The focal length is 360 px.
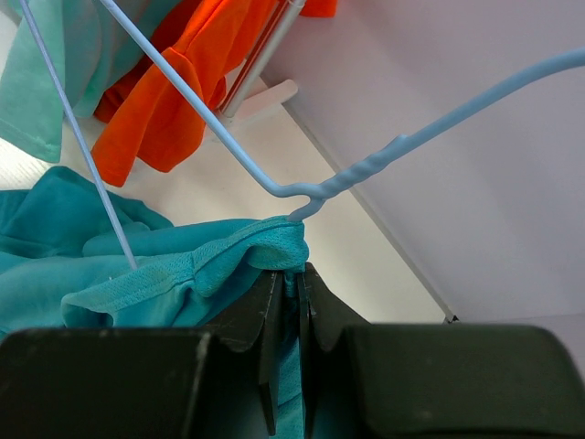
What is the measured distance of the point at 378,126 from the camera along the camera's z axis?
62.6 centimetres

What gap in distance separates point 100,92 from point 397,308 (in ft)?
1.905

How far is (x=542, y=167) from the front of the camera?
0.505 metres

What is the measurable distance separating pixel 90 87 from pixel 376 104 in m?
0.432

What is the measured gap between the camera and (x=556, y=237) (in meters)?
0.547

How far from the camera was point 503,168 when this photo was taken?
53.8cm

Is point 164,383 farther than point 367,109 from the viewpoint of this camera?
No

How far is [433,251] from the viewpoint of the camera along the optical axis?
707 millimetres

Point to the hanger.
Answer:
[366, 169]

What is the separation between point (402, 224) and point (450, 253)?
104 mm

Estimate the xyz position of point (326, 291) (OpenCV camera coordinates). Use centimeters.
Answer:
(1.1, 2.2, 10.7)

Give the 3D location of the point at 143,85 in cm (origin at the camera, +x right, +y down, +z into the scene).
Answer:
(-11.4, -10.3, 27.9)

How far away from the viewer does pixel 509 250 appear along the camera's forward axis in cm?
60.6

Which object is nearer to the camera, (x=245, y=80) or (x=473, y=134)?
(x=245, y=80)

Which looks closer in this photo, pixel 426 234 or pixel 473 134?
pixel 473 134

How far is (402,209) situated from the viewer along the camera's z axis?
27.36 inches

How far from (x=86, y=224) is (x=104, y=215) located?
22mm

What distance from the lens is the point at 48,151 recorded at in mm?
282
